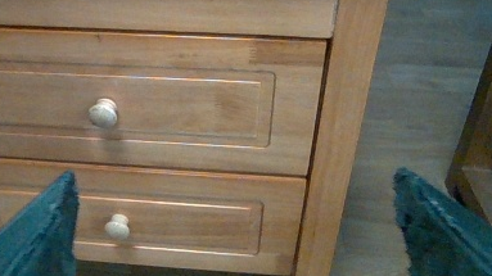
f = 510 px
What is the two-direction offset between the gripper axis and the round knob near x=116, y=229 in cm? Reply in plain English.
Just 8.1 centimetres to the left and 33.0 centimetres down.
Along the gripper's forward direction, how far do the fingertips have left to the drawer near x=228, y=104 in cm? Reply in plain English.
29.1 centimetres from the fingertips.
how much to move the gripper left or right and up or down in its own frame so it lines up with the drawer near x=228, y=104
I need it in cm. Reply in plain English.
In the gripper's own frame, pointing the fingers straight at the drawer near x=228, y=104 calls for a shift of 2.6 centimetres to the right and 17.7 centimetres down.
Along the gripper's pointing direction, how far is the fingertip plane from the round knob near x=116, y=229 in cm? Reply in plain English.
I'd say 29.1 centimetres.
